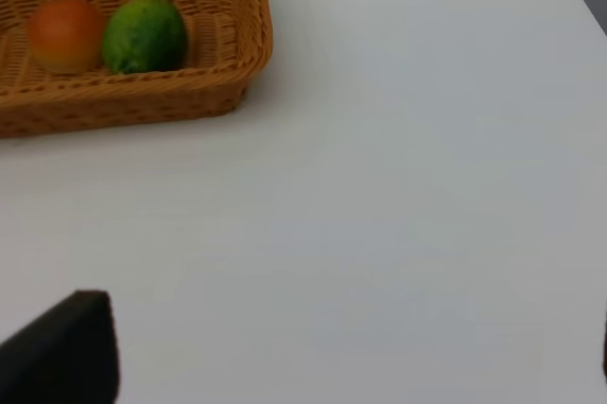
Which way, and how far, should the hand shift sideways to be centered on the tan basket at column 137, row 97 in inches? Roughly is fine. 6 inches left, roughly.
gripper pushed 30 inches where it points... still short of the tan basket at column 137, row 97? nope
